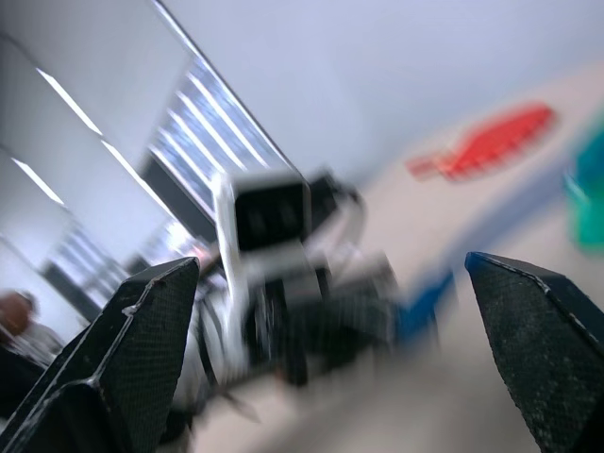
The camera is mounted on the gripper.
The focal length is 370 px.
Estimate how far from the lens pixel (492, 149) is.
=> Approx. 50.6 cm.
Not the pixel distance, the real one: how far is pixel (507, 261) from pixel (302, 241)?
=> Approx. 13.6 cm.
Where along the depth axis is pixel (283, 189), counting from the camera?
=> Approx. 19.6 cm.
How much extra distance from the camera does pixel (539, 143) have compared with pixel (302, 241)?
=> Approx. 23.6 cm.
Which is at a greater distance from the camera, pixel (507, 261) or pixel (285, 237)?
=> Pixel (285, 237).
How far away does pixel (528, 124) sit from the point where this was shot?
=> Approx. 48.9 cm.
